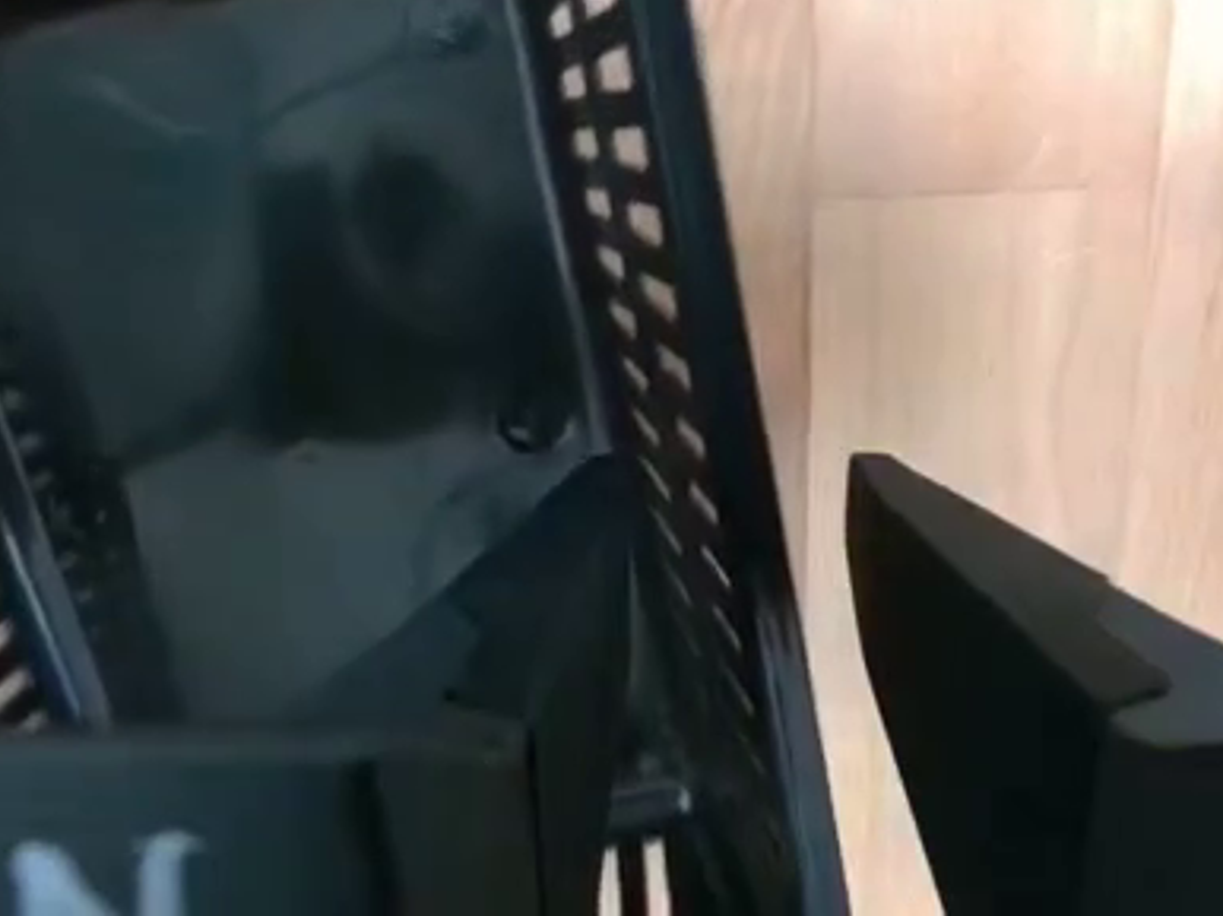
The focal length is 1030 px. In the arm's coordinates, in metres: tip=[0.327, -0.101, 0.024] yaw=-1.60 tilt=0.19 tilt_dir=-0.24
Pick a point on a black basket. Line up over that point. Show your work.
Black basket: at (194, 251)
Where the gripper would land: (698, 435)
Gap right in the image ~ -0.069 m
Gap up in the image ~ 0.025 m
Image right, in the arm's axes = (cos(yaw), sin(yaw)) = (cos(-1.60), sin(-1.60)) = (-0.029, -1.000)
Image up, in the arm's axes = (-sin(yaw), cos(yaw)) = (1.000, -0.029)
Move = gap right * image right + gap up * image up = -0.069 * (-0.029, -1.000) + 0.025 * (1.000, -0.029) = (0.027, 0.068) m
New position = tip + move = (0.327, -0.101) + (0.027, 0.068) = (0.354, -0.033) m
Length of the move = sqrt(0.027**2 + 0.068**2) = 0.073 m
Already lined up (within 0.02 m)? 0.073 >= 0.02, so no
